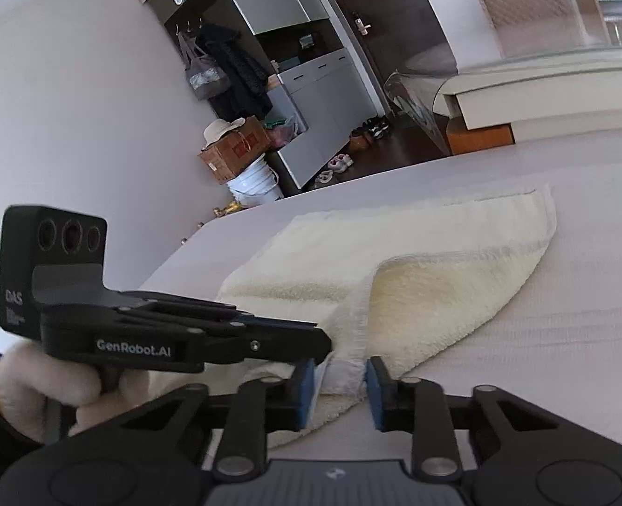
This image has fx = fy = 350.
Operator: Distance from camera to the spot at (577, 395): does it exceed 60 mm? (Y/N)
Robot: Y
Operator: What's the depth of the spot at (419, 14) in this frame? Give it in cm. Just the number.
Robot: 254.4
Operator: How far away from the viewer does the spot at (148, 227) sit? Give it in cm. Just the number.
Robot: 183.9
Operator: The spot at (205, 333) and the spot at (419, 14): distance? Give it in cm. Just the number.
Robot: 346.0
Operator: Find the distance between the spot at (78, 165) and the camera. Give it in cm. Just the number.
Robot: 153.1
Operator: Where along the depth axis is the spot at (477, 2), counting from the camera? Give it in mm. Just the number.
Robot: 1179
